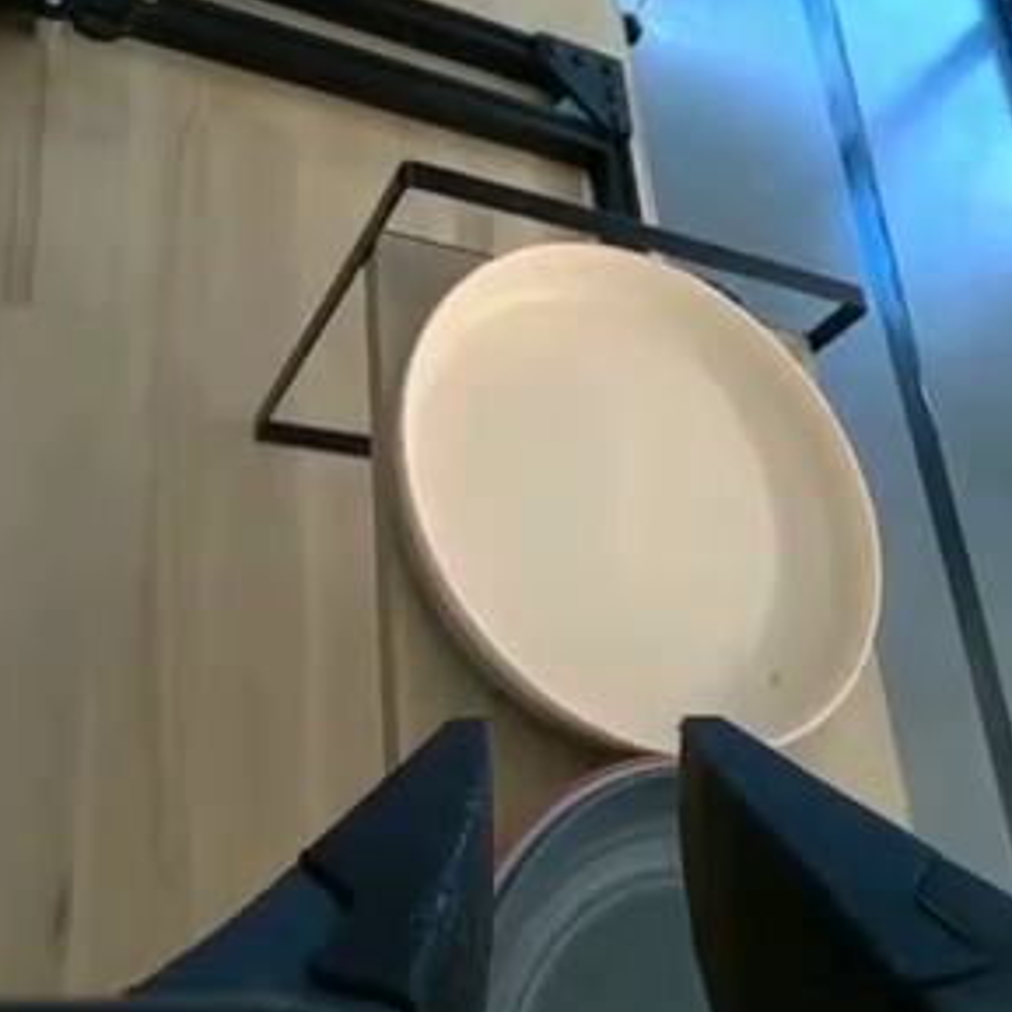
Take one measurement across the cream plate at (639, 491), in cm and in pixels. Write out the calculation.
True size: about 18.7 cm
Edge pixels: (436, 309), (833, 705)
Size in pixels = sqrt((833 - 436)^2 + (705 - 309)^2) = 561 px
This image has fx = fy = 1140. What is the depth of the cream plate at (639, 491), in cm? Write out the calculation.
Distance from the camera = focal length * true size / size in pixels = 1140 * 18.7 / 561 = 38.0 cm
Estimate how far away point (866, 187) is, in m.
2.447
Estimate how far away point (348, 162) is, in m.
0.606
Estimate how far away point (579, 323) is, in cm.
41.5
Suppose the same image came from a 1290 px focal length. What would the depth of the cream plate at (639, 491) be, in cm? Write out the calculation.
Distance from the camera = focal length * true size / size in pixels = 1290 * 18.7 / 561 = 43.0 cm
